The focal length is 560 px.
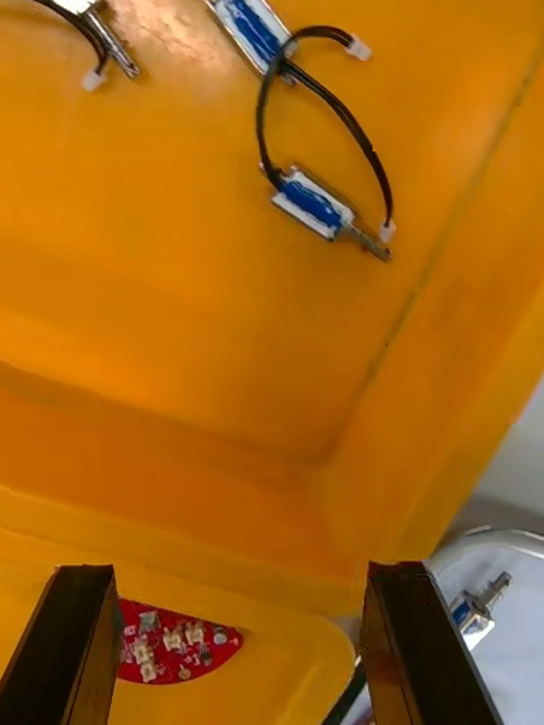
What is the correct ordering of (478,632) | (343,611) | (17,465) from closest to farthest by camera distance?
1. (17,465)
2. (343,611)
3. (478,632)

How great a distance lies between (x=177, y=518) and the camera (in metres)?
0.198

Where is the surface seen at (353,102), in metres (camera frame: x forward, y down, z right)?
(0.198, -0.095, 0.030)

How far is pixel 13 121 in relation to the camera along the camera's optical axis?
0.620 feet

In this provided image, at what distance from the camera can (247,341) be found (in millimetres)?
233

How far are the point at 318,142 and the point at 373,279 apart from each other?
5.9 centimetres

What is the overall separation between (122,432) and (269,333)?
7.2cm

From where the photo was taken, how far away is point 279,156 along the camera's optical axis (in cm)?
20.3

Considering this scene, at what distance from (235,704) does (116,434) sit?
0.485 ft

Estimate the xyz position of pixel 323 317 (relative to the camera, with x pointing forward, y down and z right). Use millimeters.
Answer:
(232, -19, 21)

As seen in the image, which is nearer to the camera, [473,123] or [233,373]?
[473,123]

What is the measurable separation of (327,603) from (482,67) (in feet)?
0.664

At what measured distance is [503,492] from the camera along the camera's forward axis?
28.0cm

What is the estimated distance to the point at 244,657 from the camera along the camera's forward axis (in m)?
0.280

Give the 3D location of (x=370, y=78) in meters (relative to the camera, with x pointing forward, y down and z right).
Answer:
(0.195, -0.103, 0.036)

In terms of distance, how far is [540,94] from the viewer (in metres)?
0.194

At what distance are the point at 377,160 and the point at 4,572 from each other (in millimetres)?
252

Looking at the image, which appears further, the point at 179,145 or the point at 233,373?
the point at 233,373

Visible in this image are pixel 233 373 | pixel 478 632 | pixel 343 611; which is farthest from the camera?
pixel 478 632

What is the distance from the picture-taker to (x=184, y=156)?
200mm

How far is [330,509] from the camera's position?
0.778 feet

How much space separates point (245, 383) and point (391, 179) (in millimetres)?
102
